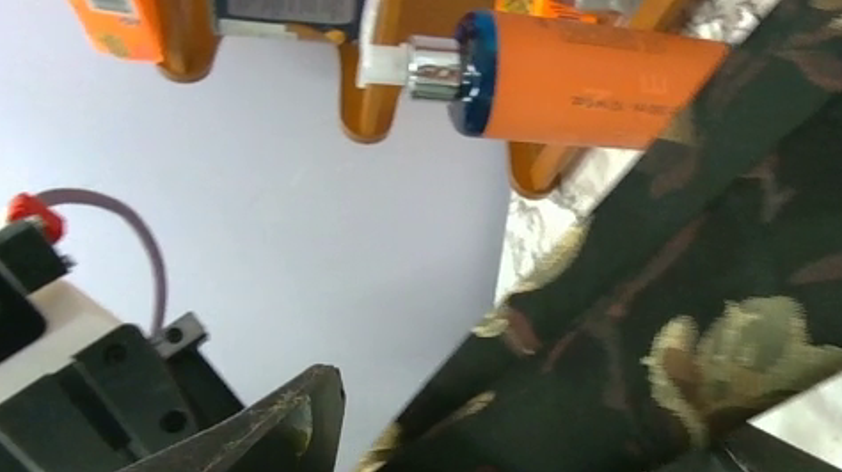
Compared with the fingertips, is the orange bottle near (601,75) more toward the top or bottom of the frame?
The orange bottle near (601,75) is nearer the top of the frame than the fingertips.

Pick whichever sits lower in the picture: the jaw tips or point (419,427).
Point (419,427) is lower in the picture.

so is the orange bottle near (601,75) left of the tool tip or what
No

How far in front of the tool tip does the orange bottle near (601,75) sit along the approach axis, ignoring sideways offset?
18.6 centimetres or so.

